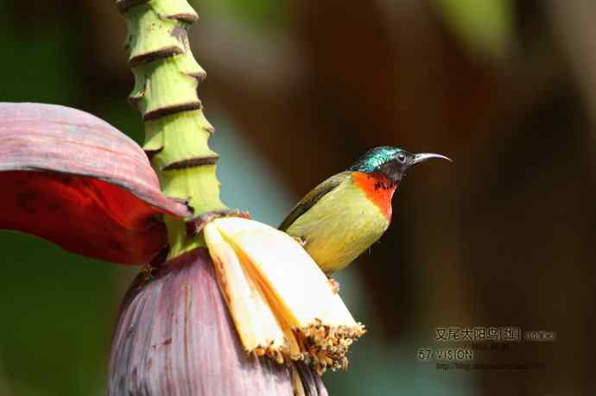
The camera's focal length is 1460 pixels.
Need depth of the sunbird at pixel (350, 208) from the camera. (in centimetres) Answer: 46 centimetres
